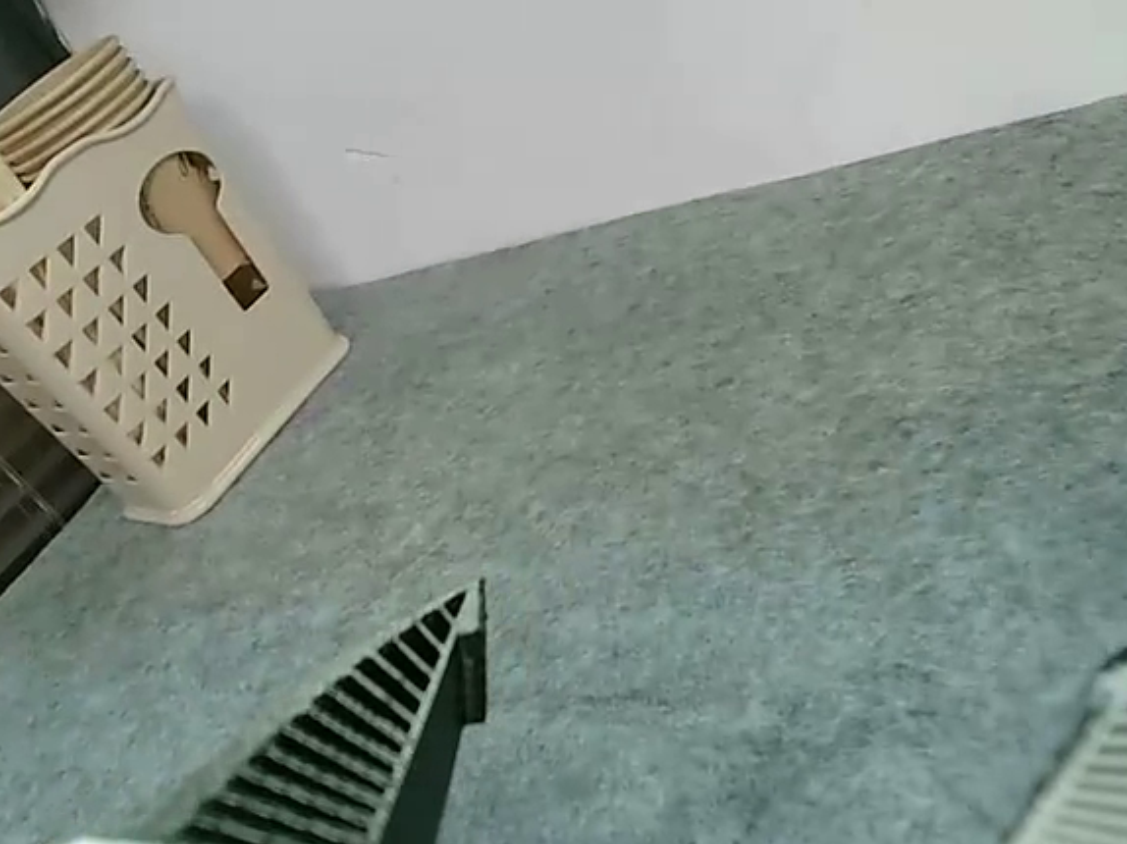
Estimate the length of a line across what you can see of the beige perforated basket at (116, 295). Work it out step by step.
Physical span ≈ 14.7 cm
Opposite edges: (36, 186), (233, 479)
Apparent span = √((233 - 36)² + (479 - 186)²) = 353 px
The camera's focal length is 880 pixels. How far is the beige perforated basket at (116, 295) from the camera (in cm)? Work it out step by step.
Depth = focal length × physical span / apparent span = 880 × 14.7 / 353 = 36.6 cm
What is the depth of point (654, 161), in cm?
43.8
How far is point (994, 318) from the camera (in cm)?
28.7
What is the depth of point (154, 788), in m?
0.292
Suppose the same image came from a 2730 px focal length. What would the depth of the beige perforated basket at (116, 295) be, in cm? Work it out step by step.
Depth = focal length × physical span / apparent span = 2730 × 14.7 / 353 = 113.7 cm
